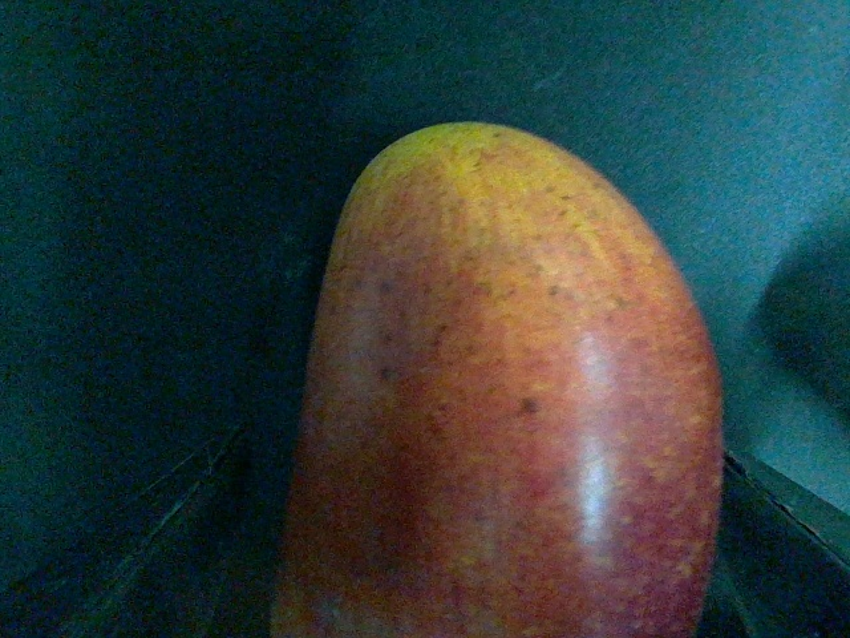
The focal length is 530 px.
**how much do we shift the wrist sideways to center the fingers on the mango @ (505,400)**
right by 0.1cm

**The mango @ (505,400) — depth?**
around 5.9cm

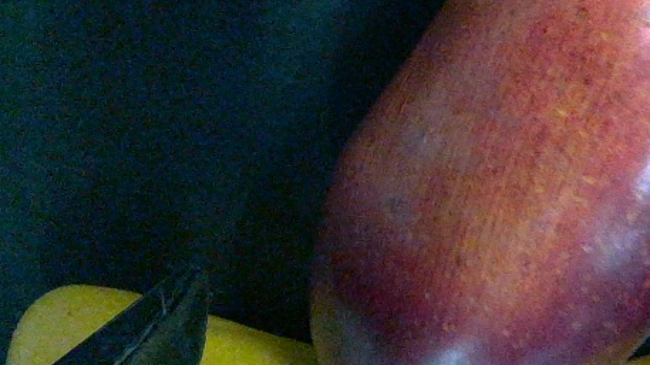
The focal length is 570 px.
**how much do we shift the wrist sideways to center the fingers on the red-to-orange mango @ (565,151)**
right by 1.3cm

**The red-to-orange mango @ (565,151) — depth?**
around 7.0cm

